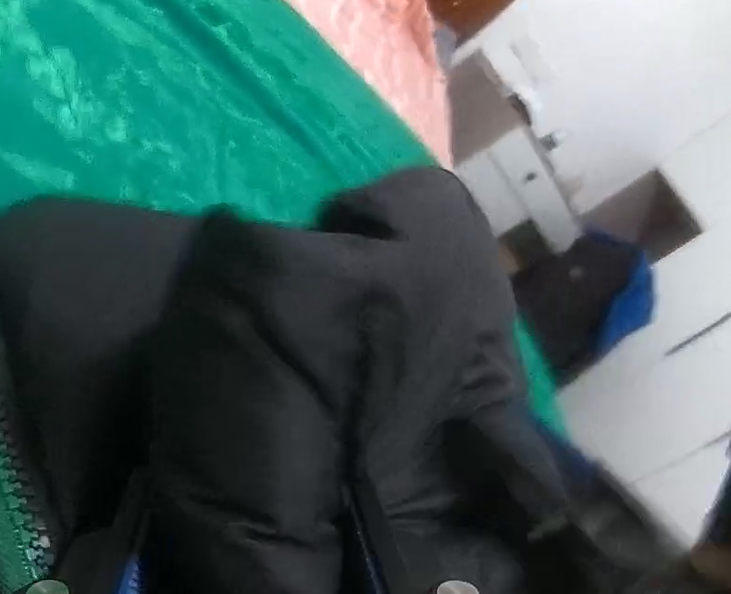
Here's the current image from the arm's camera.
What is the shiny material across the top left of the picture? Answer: Green satiny fabric
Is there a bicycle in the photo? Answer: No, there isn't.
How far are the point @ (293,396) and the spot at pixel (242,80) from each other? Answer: About 18.7 in
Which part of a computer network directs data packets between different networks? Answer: A router
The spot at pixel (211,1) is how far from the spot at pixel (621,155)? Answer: About 102.0 in
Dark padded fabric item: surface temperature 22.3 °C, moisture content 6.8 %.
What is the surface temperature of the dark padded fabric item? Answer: 22.3 °C
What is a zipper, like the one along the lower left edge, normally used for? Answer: It is used to fasten and unfasten two edges of fabric.
